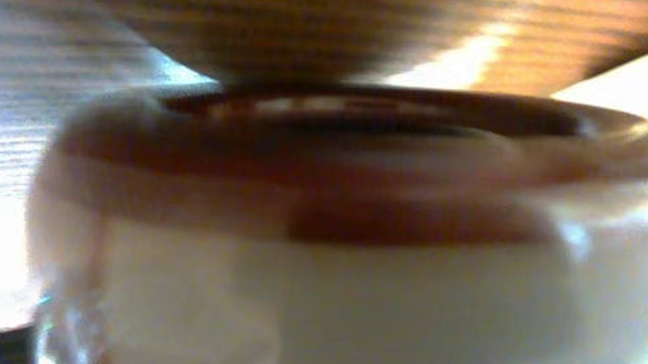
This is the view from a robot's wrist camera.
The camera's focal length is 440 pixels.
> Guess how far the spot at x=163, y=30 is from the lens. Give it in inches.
2.2
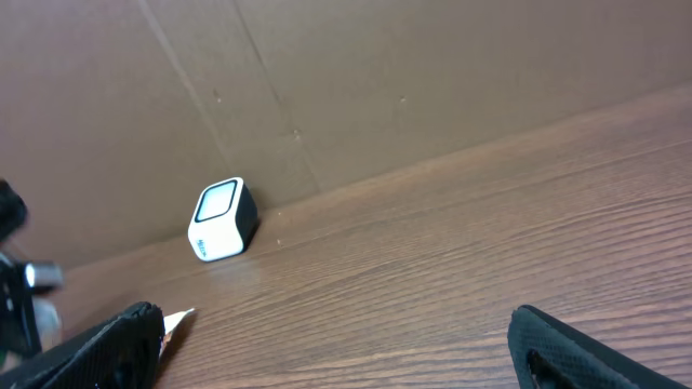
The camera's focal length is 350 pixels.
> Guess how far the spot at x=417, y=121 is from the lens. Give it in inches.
23.1
